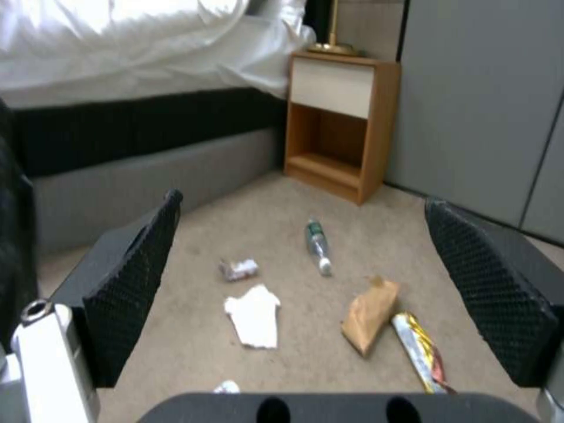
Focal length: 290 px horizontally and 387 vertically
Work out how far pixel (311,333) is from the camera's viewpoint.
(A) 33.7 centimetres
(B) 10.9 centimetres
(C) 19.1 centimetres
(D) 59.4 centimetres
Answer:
D
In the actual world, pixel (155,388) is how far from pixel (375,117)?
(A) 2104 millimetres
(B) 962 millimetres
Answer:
B
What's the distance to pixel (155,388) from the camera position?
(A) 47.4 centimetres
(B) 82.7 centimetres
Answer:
A
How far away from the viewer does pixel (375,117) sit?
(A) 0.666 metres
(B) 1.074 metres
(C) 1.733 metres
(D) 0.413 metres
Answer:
B
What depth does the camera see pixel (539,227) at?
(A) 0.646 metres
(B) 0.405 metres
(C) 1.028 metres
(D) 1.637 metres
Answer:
C
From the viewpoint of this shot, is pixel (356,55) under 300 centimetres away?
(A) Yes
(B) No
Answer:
A
